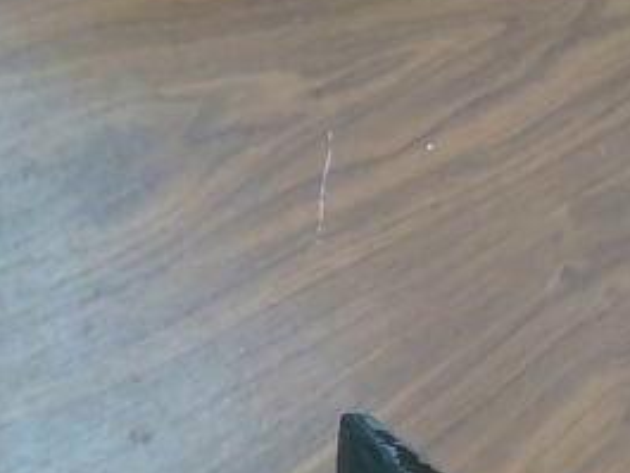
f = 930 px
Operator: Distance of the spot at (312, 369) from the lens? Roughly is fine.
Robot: Estimated at 36 centimeters.
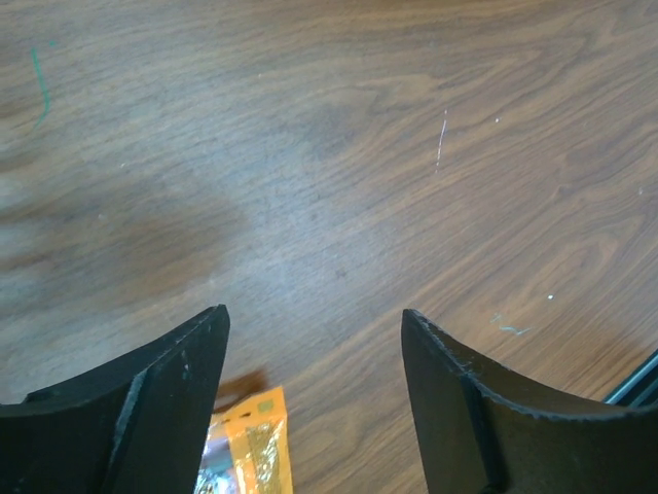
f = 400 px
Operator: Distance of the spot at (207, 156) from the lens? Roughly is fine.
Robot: Estimated at 22 centimeters.
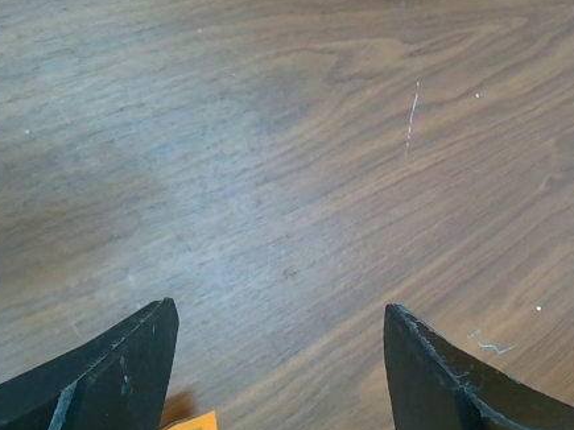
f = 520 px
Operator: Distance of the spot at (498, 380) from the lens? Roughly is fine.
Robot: Estimated at 9 centimeters.
